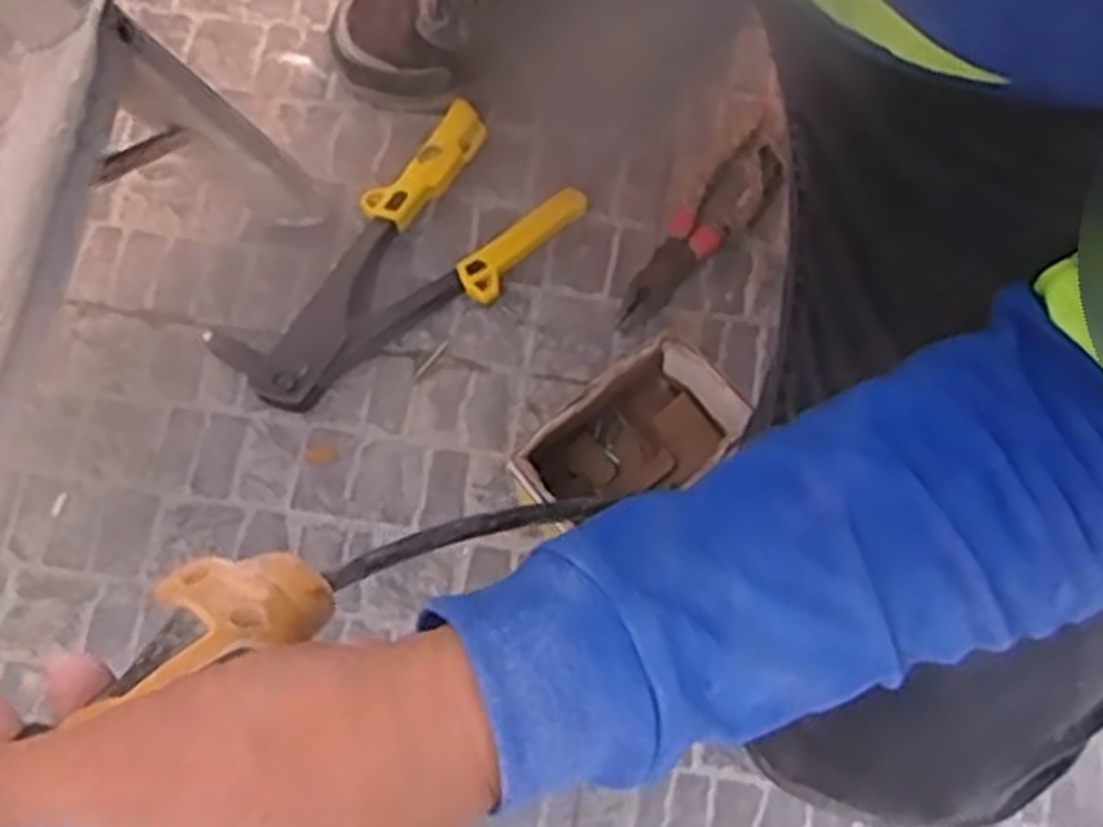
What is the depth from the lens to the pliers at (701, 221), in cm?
74.9
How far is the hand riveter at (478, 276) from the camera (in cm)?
73.1
